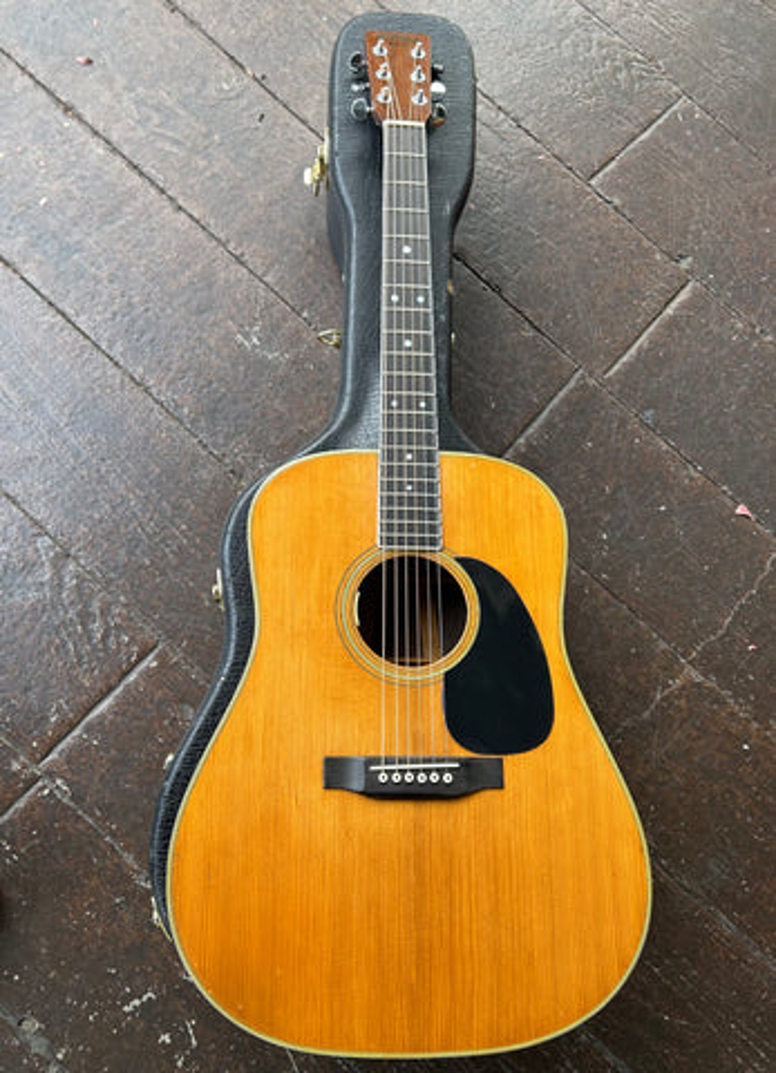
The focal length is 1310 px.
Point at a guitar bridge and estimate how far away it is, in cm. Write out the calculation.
Location: (414, 774)
Opposite edges: (325, 774), (502, 774)
Apparent size = 502 - 325 = 177 px
Physical size ≈ 15.3 cm
Depth = focal length · physical size / apparent size = 1310 · 15.3 / 177 = 113.2 cm
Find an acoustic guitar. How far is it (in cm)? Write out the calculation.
Location: (394, 667)
Opposite edges: (385, 14), (403, 1051)
Apparent size = √((403 - 385)² + (1051 - 14)²) = 1037 px
Physical size ≈ 91.6 cm
Depth = focal length · physical size / apparent size = 1310 · 91.6 / 1037 = 115.7 cm
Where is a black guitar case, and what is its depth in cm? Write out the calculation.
Location: (358, 347)
Opposite edges: (157, 917), (452, 25)
Apparent size = √((452 - 157)² + (917 - 25)²) = 940 px
Physical size ≈ 95.0 cm
Depth = focal length · physical size / apparent size = 1310 · 95.0 / 940 = 132.4 cm
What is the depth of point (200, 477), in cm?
143.2
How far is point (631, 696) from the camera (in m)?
1.423
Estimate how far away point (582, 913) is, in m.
1.141
